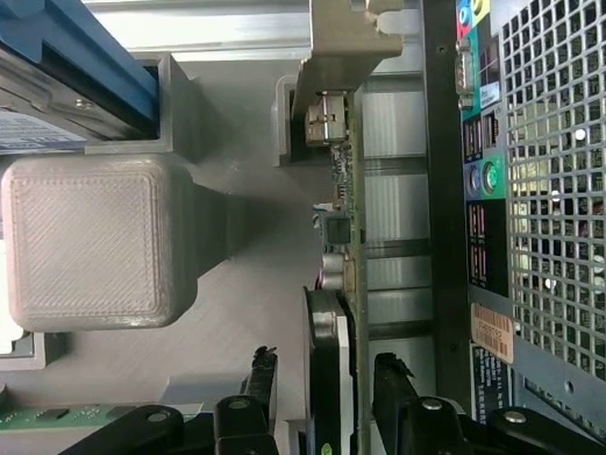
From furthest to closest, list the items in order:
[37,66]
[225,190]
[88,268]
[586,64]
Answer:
[225,190] → [586,64] → [37,66] → [88,268]

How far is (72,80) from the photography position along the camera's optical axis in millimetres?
113

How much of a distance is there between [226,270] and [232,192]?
0.04 meters

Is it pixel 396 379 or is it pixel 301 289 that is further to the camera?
pixel 301 289

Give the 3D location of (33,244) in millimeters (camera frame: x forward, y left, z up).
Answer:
(73, 43, -3)

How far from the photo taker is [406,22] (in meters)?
0.22

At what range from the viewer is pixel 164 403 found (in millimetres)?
193

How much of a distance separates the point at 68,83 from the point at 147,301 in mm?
69

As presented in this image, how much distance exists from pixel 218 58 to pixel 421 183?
0.11m

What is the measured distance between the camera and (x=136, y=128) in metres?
0.16

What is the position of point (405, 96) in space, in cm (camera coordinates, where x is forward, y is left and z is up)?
(21.8, -4.9, 6.3)

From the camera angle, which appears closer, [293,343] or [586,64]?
[586,64]

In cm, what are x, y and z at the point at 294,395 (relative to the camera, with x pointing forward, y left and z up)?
(21.6, 0.4, -7.9)

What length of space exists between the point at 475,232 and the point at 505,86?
61mm

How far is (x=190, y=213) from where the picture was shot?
0.08 m

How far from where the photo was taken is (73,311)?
73 millimetres

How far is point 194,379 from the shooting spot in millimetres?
214

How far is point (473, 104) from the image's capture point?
18.9cm

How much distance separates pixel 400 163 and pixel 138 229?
167mm

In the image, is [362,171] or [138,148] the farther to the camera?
[138,148]

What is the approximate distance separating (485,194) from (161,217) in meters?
0.15

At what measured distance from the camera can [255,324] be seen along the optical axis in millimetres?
215

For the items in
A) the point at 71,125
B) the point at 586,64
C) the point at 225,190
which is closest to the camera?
the point at 586,64
